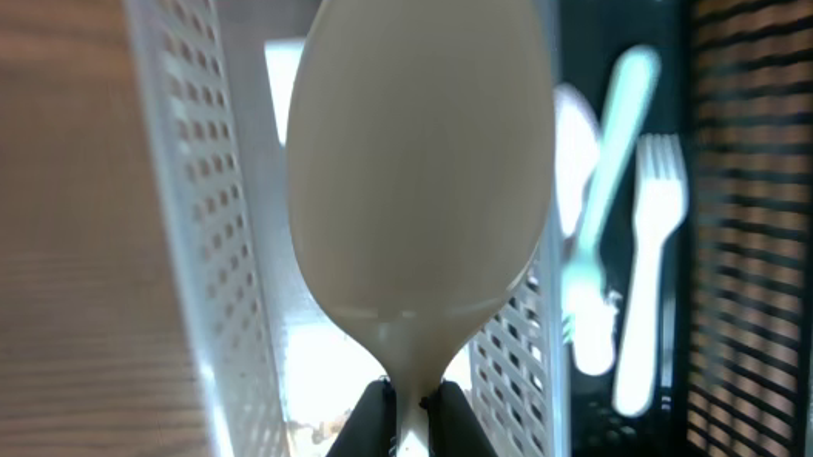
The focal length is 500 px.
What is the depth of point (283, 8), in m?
0.225
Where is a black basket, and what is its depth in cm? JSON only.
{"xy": [736, 13], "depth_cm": 21.9}
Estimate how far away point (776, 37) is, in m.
0.206
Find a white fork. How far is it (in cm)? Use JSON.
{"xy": [661, 175], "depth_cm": 26.1}
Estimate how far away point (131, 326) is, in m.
0.241
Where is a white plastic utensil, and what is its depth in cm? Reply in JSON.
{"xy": [590, 320], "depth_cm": 27.5}
